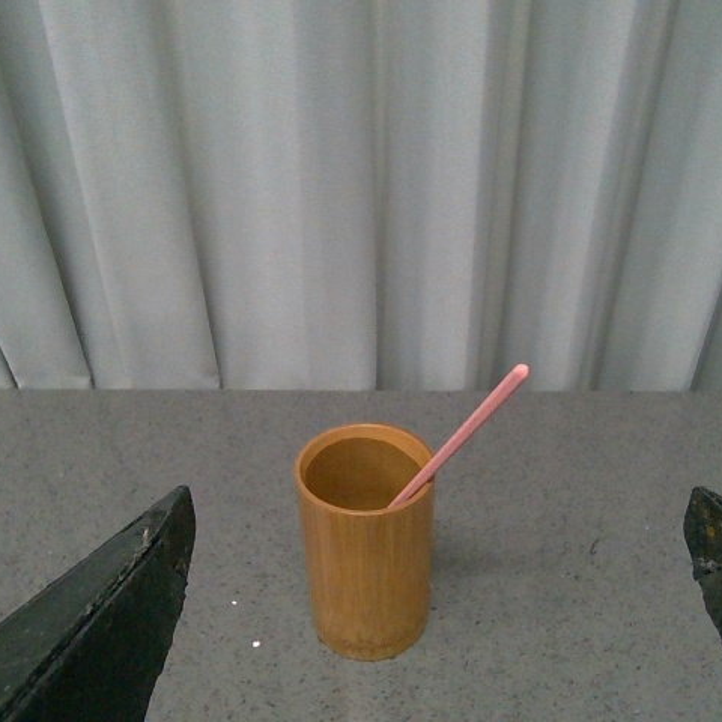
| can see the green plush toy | NO. |
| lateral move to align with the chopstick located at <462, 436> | Right 3 cm. |
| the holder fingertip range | 26 cm. |
